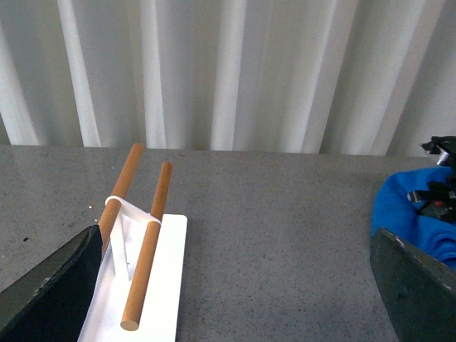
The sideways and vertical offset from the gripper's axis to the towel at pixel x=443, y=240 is 30 centimetres right and 22 centimetres down.
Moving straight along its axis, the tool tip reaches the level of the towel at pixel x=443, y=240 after 25 centimetres.
